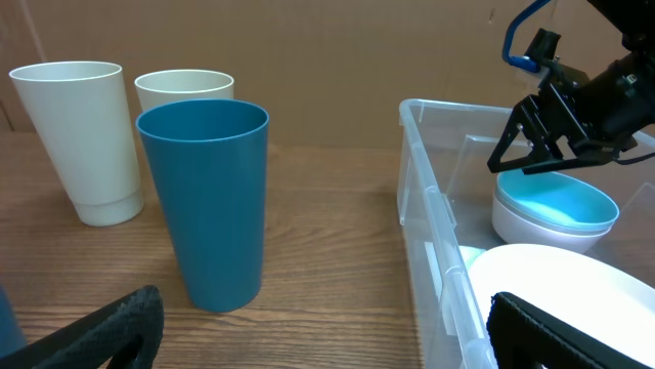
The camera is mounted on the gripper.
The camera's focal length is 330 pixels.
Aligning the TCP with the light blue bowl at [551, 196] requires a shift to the right.
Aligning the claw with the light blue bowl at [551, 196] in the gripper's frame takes 27.5 cm right and 11.9 cm down.
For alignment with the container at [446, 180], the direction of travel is right.
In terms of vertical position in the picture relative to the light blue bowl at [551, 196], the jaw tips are further down.
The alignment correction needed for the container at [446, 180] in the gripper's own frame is 16.2 cm right and 12.3 cm down.
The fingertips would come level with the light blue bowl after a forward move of 29.0 cm.
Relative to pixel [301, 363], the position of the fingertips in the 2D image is higher.
